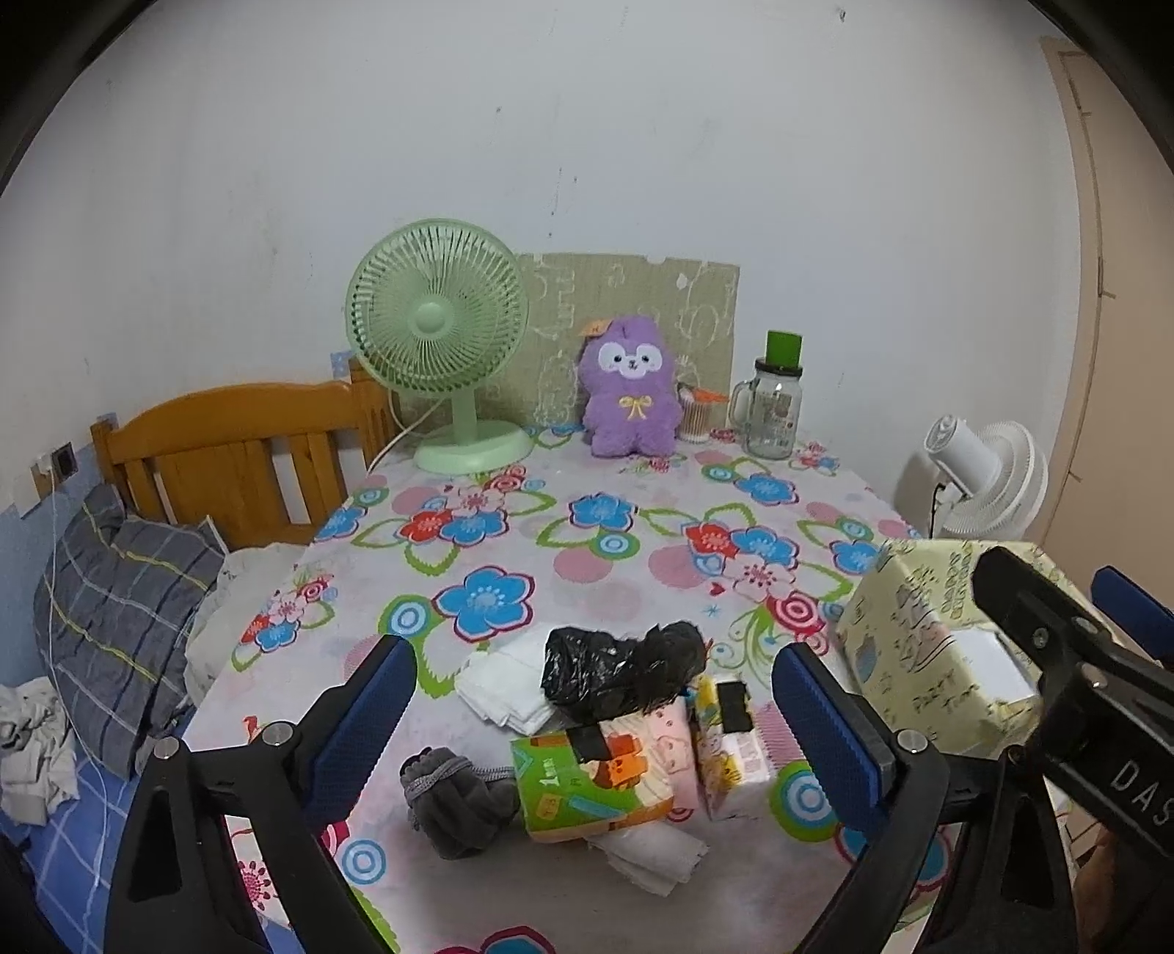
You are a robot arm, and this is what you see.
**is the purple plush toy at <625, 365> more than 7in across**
no

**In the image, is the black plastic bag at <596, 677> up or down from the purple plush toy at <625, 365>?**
down

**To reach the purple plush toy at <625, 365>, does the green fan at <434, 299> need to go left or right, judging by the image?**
right

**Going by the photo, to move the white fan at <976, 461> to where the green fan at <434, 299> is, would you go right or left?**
left

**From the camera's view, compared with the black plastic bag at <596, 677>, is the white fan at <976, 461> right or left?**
right

